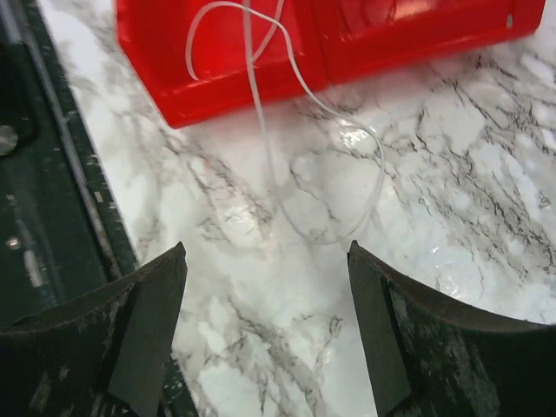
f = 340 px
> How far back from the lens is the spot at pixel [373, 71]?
Roughly 21.5 centimeters.
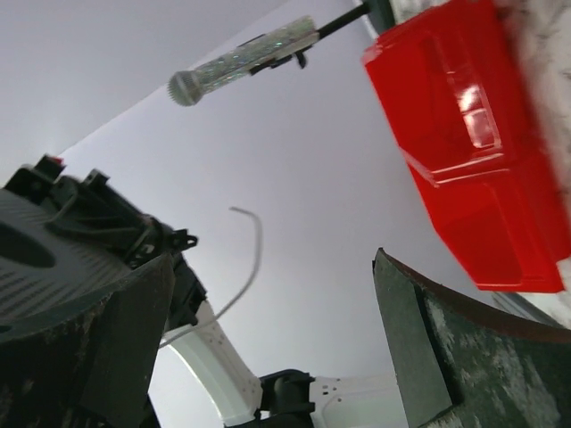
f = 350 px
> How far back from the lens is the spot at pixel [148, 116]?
Roughly 90.2 centimeters.
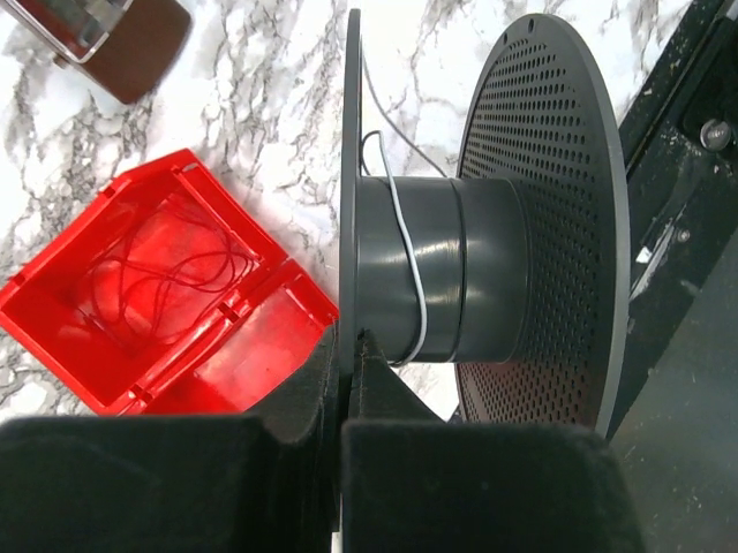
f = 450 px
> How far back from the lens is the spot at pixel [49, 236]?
Roughly 38.6 centimeters.
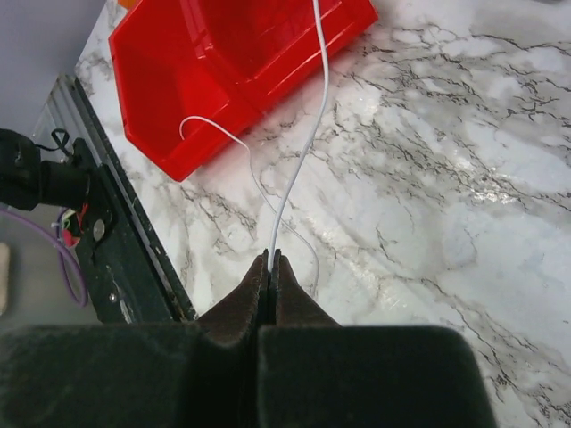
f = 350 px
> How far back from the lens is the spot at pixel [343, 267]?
Roughly 27.4 centimeters.
